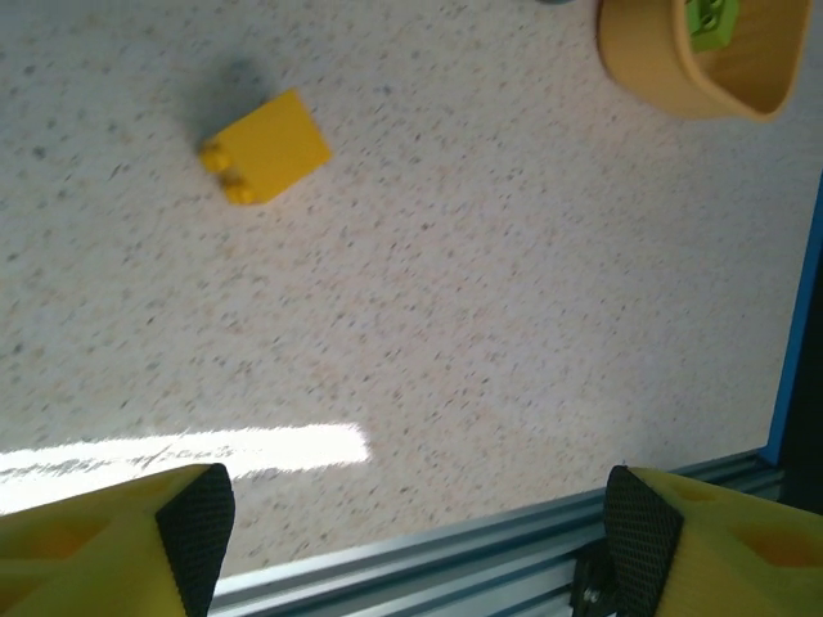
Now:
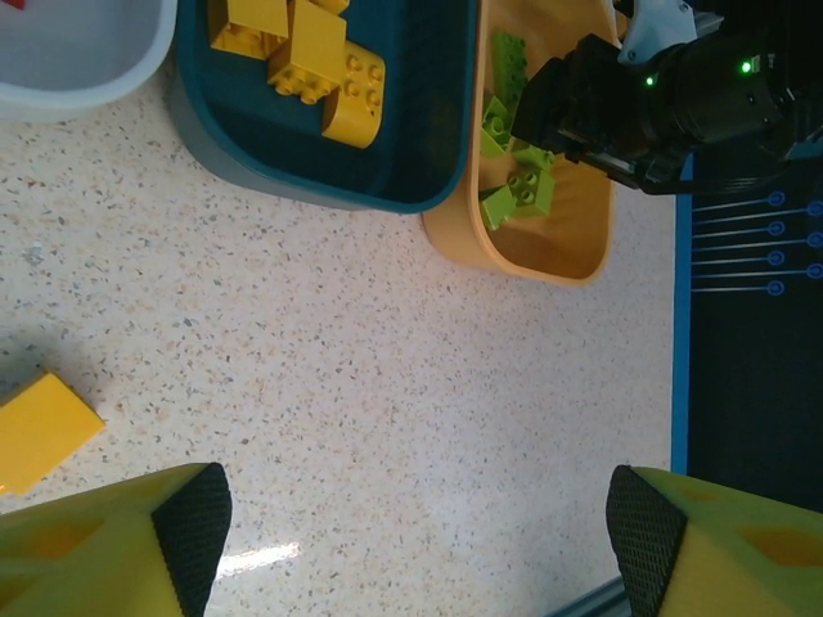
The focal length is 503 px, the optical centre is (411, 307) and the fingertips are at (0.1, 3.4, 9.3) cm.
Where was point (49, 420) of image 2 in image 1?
[287, 136]
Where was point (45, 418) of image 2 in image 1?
[285, 133]
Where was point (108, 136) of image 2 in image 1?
out of view
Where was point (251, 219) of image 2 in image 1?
out of view
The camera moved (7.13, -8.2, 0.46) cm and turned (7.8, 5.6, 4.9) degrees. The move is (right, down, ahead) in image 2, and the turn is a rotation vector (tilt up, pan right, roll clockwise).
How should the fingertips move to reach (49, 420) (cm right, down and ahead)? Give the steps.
Match in image 1: (287, 136)
Lens distortion: small
Corrected for the turn = (287, 136) rotated by (-7.8, -5.6, -4.9) degrees = (227, 219)
Parallax in y = 219 - 420 = -201 px
Pixels from centre = 219 - 307 = -88 px
Depth = (focal length · move down - pixels from centre · move ahead) / parallax = (503 · (-8.2) - (-88) · 0.46) / (-201) = (-4124.6 - (-40.48)) / (-201) = -4084.12 / (-201) = 20.3 cm
Right of the camera ≈ -14.9 cm
Down from the camera ≈ 4.6 cm
Offset = (right, down, depth) - fingertips = (-14.9, 4.6, 20.3) - (0.1, 3.4, 9.3) = (-15.0, 1.2, 11.0) cm
Would the fingertips close on that exact spot? no
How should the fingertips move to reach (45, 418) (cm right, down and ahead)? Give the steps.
Match in image 1: (285, 133)
Lens distortion: small
Corrected for the turn = (285, 133) rotated by (-7.8, -5.6, -4.9) degrees = (225, 216)
Parallax in y = 216 - 418 = -202 px
Pixels from centre = 216 - 307 = -91 px
Depth = (focal length · move down - pixels from centre · move ahead) / parallax = (503 · (-8.2) - (-91) · 0.46) / (-202) = (-4124.6 - (-41.86)) / (-202) = -4082.74 / (-202) = 20.2 cm
Right of the camera ≈ -14.9 cm
Down from the camera ≈ 4.5 cm
Offset = (right, down, depth) - fingertips = (-14.9, 4.5, 20.2) - (0.1, 3.4, 9.3) = (-15.0, 1.1, 10.9) cm
Would the fingertips close on that exact spot? no
